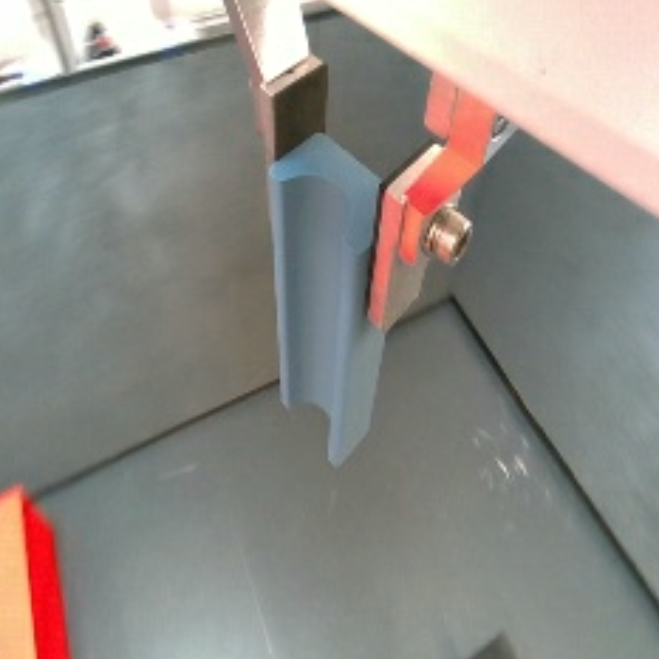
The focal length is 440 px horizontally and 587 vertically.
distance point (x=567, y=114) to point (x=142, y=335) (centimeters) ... 33
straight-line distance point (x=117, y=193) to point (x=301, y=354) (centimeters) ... 21
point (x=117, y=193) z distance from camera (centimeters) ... 32
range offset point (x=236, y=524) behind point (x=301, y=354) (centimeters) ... 13
